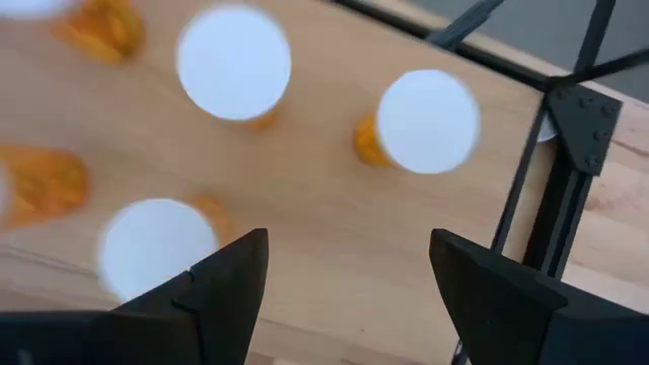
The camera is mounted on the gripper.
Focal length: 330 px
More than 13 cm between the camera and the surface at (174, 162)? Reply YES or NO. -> YES.
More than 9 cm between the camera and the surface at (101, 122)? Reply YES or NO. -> YES.
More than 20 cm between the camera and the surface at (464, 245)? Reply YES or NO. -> NO.
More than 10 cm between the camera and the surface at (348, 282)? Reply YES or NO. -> YES.
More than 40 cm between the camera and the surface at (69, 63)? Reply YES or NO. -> NO.
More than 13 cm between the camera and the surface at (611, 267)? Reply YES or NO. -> YES.
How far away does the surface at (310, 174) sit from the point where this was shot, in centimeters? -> 20 cm.
